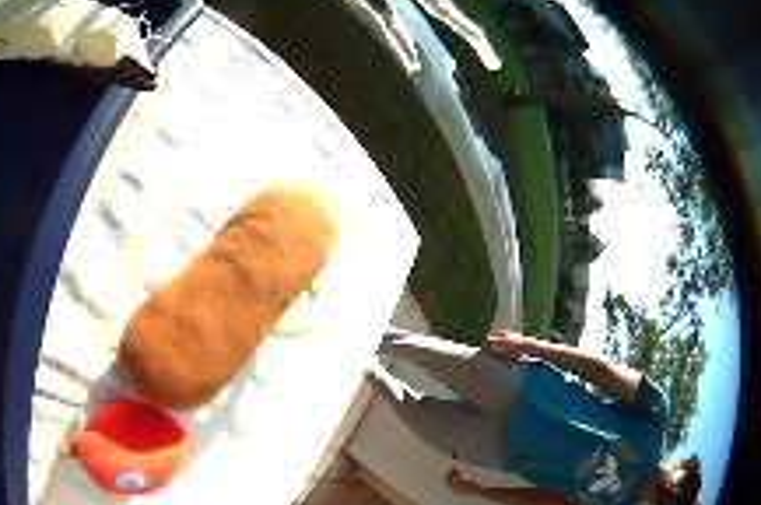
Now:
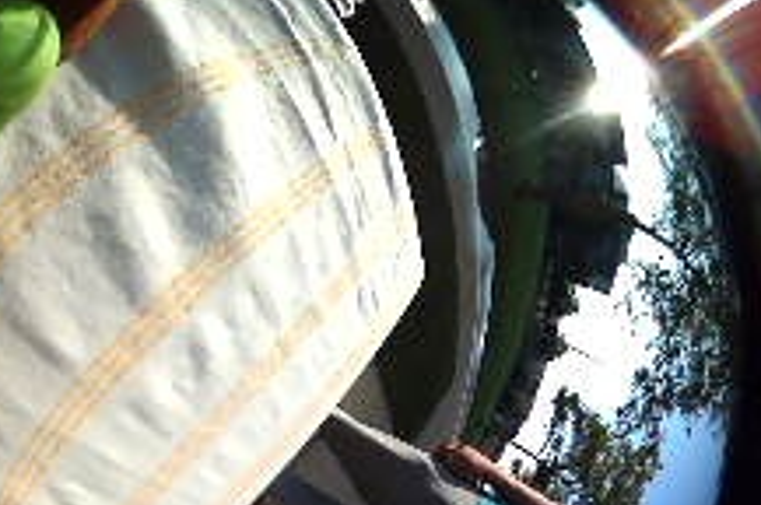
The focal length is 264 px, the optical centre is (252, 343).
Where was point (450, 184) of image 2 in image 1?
[438, 119]
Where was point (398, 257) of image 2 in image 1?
[400, 237]
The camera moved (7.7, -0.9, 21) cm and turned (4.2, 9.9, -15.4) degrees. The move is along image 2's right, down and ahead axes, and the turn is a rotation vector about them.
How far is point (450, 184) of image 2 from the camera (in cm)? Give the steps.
In image 1: (438, 119)
Lens distortion: too large to triangulate
Depth by eye ~ 156.8 cm
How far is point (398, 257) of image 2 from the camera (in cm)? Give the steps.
In image 1: (400, 237)
Lens distortion: too large to triangulate
Depth by eye ~ 18.6 cm
